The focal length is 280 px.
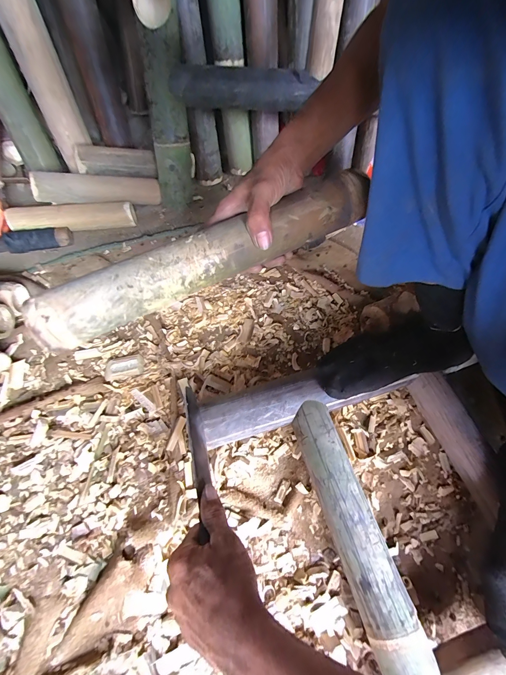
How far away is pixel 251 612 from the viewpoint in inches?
9.22

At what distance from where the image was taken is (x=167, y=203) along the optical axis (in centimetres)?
68.2

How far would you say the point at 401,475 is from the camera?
446 mm

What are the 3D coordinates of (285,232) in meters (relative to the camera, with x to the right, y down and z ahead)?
(0.038, -0.122, 0.331)

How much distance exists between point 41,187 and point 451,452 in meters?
0.875

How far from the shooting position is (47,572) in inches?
14.58

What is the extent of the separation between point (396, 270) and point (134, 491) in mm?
462

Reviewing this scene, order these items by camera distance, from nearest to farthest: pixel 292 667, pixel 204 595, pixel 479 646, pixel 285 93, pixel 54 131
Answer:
pixel 292 667 → pixel 204 595 → pixel 479 646 → pixel 285 93 → pixel 54 131

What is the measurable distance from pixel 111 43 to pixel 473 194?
909 mm

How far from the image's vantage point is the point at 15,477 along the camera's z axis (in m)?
0.424

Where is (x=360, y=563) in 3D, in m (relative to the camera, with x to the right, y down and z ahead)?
(0.129, 0.270, 0.340)

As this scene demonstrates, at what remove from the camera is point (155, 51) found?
0.514 metres

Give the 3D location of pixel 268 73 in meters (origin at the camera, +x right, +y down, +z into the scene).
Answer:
(0.029, -0.509, 0.549)

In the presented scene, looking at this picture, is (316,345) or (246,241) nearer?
(246,241)

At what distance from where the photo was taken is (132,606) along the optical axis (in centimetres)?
35.9

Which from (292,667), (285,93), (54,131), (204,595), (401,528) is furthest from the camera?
(54,131)

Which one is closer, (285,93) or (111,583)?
(111,583)

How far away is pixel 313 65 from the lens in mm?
527

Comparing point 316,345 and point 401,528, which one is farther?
point 316,345

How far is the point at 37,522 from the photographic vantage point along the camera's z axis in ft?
1.304

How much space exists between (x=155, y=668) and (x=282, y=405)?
0.343m

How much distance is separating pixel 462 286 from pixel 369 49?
28.4 centimetres

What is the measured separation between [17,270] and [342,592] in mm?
810
